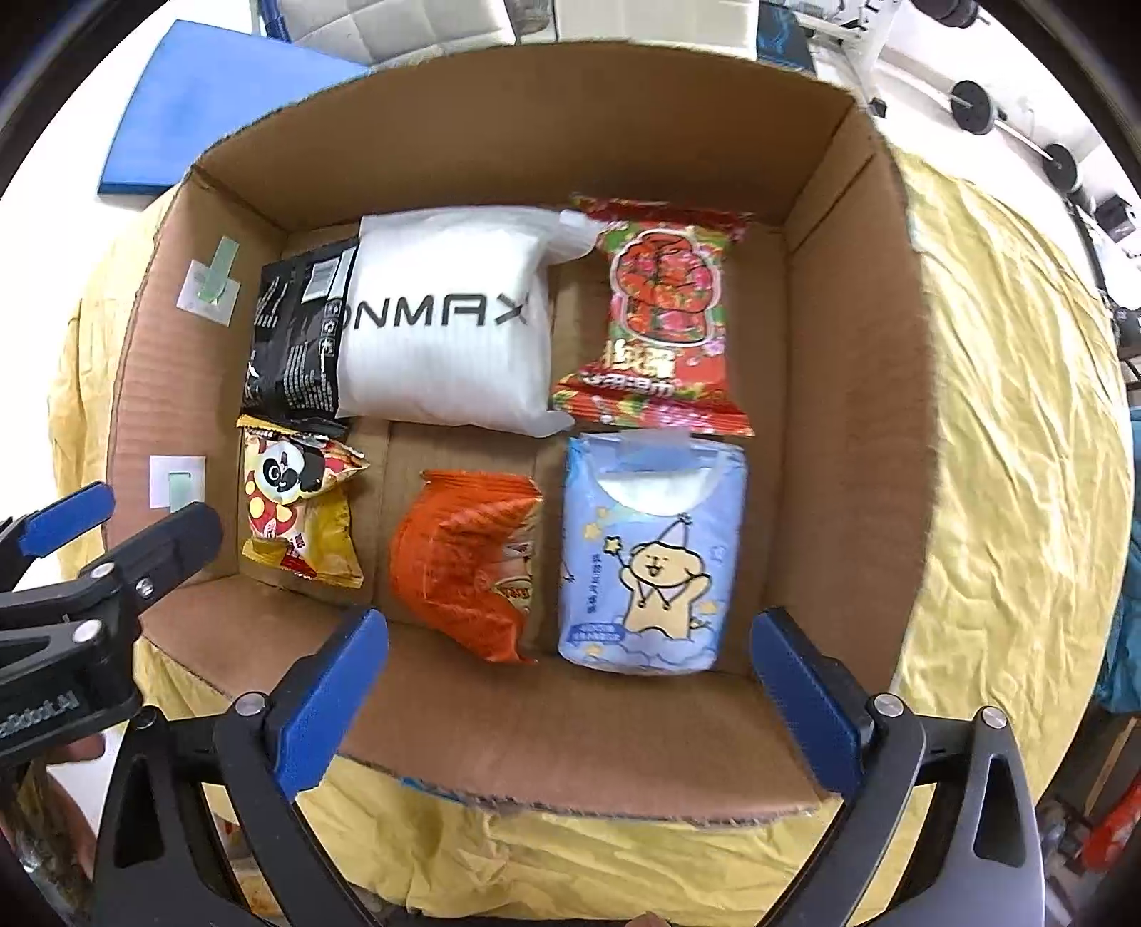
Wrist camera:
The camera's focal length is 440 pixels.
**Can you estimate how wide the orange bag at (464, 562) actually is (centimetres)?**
Around 6.0 cm, I'd say.

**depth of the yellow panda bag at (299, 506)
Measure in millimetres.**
Close to 173 mm.

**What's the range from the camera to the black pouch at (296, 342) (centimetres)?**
It's about 19.8 cm away.

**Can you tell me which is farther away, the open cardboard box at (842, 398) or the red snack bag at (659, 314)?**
The red snack bag is more distant.

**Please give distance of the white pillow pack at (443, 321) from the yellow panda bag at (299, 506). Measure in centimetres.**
They're about 10.5 cm apart.

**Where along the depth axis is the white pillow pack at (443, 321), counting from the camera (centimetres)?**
The white pillow pack at (443, 321) sits about 15.9 cm away.

